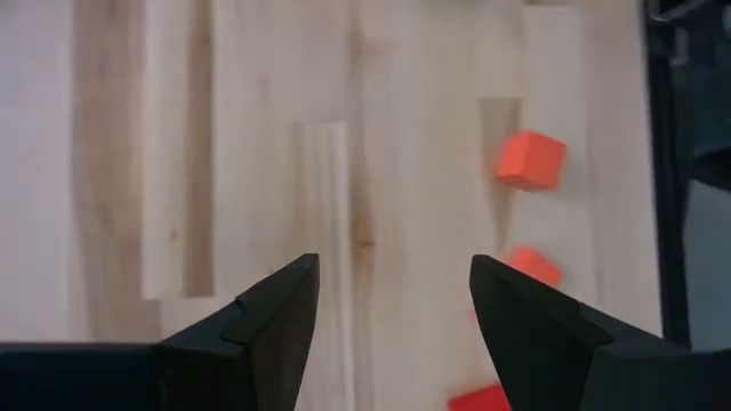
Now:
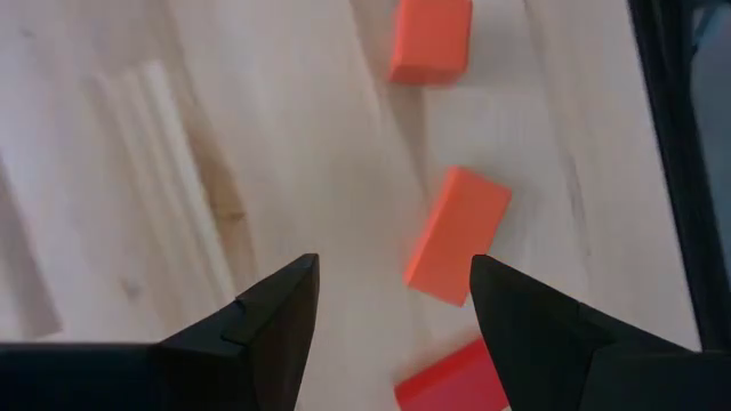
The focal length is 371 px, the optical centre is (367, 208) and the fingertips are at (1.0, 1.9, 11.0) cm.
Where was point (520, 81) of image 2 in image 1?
[580, 201]
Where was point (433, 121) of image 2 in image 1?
[517, 213]
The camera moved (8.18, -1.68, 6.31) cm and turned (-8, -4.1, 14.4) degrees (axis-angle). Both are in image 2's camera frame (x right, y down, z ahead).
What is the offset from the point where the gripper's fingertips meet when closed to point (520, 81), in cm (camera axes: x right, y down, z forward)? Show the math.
In image 1: (580, 201)
Lens distortion: small
With the camera's turn undone = (580, 201) rotated by (8, 4.1, -14.4) degrees = (606, 87)
Shift in x = 606 − 520 = 86 px
Pixels from centre = 606 − 367 = 239 px
Depth = (focal length × move right − pixels from centre × move ahead) ÷ shift = (371 × 8.18 − 239 × 6.31) ÷ 86 = (3034.78 − 1508.09) ÷ 86 = 1526.69 ÷ 86 = 17.8 cm
Right of the camera = (x − centre x) × depth ÷ focal length = (520 − 367) × 17.8 ÷ 371 = 7.3 cm
Down from the camera = (y − centre y) × depth ÷ focal length = (81 − 208) × 17.8 ÷ 371 = -6.1 cm
From the fingertips = (right, down, depth) − fingertips = (7.3, -6.1, 17.8) − (1.0, 1.9, 11.0) = (6.3, -8.0, 6.8) cm
Would the fingertips close on that exact spot? no
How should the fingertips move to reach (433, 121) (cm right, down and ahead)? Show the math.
In image 1: (517, 213)
Lens distortion: small
With the camera's turn undone = (517, 213) rotated by (8, 4.1, -14.4) degrees = (541, 118)
Shift in x = 541 − 433 = 108 px
Pixels from centre = 541 − 367 = 174 px
Depth = (focal length × move right − pixels from centre × move ahead) ÷ shift = (371 × 8.18 − 174 × 6.31) ÷ 108 = (3034.78 − 1097.94) ÷ 108 = 1936.84 ÷ 108 = 17.9 cm
Right of the camera = (x − centre x) × depth ÷ focal length = (433 − 367) × 17.9 ÷ 371 = 3.2 cm
Down from the camera = (y − centre y) × depth ÷ focal length = (121 − 208) × 17.9 ÷ 371 = -4.2 cm
From the fingertips = (right, down, depth) − fingertips = (3.2, -4.2, 17.9) − (1.0, 1.9, 11.0) = (2.2, -6.1, 6.9) cm
Would the fingertips close on that exact spot? no
